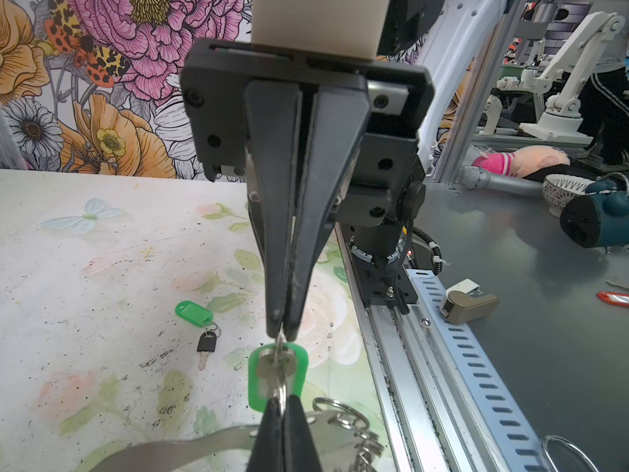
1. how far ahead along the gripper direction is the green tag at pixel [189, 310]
21.1 cm.
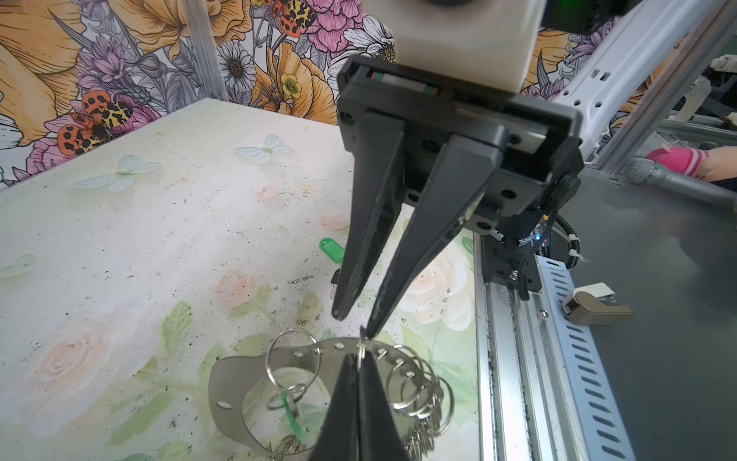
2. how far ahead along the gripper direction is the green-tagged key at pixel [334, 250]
24.5 cm.
